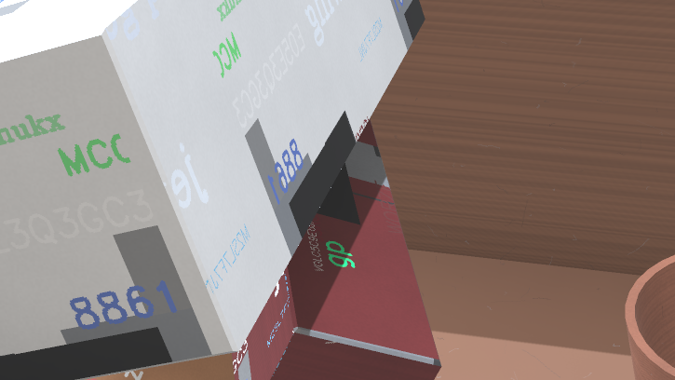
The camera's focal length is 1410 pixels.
Depth comparison between the spot at pixel x=550, y=278 and the spot at pixel x=154, y=370: which is farther?
The spot at pixel x=550, y=278
Tell me how far into the scene the spot at pixel x=520, y=33 sits, measured from the camera. In mm, please.
About 512 mm
So how far away from us is the spot at pixel x=49, y=112 in this picture? In mm, please.
About 263 mm
Say which is more distant from the camera: the spot at pixel x=259, y=373 or the spot at pixel x=124, y=35.
The spot at pixel x=259, y=373
Camera distance of the spot at pixel x=546, y=111? In mm, please.
About 535 mm
So how far is the spot at pixel x=550, y=278 from the spot at pixel x=49, y=112? In mm, please.
About 358 mm
Calculate the distance from the spot at pixel x=154, y=370 to the spot at pixel x=124, y=35. In mm, please.
About 231 mm
